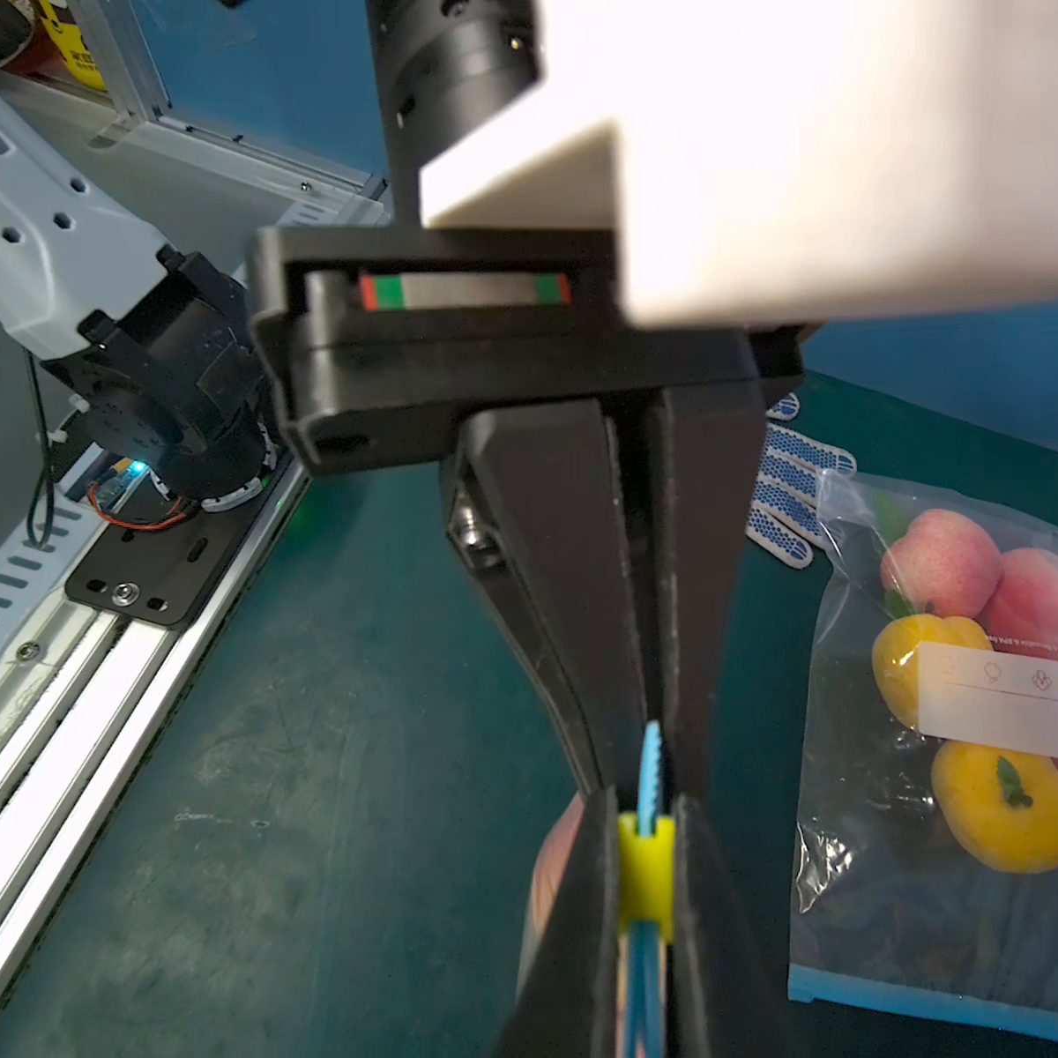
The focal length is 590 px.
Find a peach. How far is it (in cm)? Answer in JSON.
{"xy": [943, 560], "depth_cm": 42.7}
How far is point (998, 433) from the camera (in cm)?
61.7
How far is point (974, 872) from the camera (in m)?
0.373
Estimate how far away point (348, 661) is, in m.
0.375
